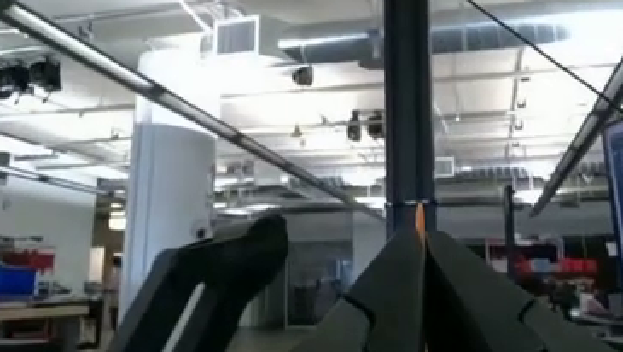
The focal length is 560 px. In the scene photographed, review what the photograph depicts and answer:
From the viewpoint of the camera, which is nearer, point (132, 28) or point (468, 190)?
point (132, 28)

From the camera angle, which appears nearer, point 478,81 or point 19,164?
point 478,81

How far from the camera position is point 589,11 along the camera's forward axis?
3.216 meters

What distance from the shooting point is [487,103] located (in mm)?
5173

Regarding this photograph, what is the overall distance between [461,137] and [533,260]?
134.5 centimetres

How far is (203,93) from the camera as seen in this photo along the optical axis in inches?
156.02

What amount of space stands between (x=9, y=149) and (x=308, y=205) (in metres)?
2.908

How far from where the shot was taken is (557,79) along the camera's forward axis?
184.50 inches

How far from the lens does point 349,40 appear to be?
11.714 ft

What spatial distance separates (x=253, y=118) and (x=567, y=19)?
9.505 ft

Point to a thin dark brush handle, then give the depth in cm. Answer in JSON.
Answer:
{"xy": [405, 105], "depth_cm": 45.6}

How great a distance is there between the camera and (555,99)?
507.1cm

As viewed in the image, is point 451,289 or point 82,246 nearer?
point 451,289

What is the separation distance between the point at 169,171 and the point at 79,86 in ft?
5.685

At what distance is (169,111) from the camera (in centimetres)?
393.6

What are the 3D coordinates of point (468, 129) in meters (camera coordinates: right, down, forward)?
(1.551, -0.462, 5.339)

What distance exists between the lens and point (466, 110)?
5311 mm

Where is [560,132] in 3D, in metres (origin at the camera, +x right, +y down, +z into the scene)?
(2.452, -0.426, 5.224)
